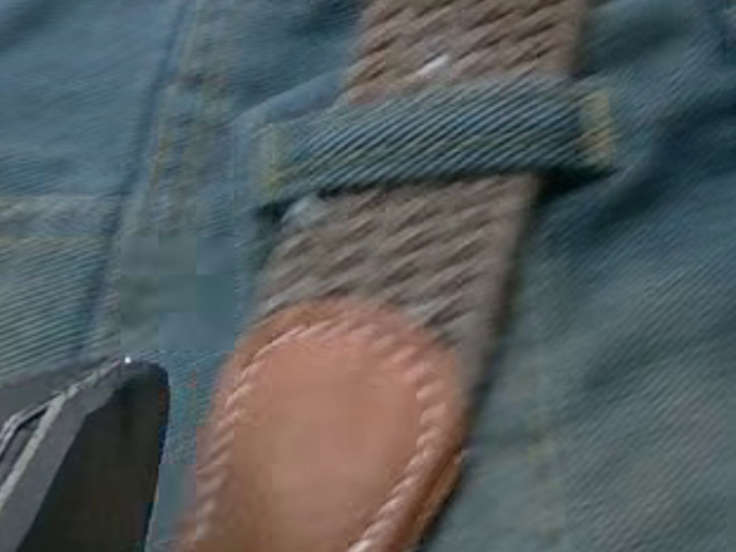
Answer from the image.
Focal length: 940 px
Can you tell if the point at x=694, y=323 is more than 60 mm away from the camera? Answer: Yes
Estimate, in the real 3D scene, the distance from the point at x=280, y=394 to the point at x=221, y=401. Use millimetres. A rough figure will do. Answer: 8 mm
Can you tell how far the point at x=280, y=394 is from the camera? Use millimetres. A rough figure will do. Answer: 116 mm
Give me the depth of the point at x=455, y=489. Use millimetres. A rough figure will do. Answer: 113 mm
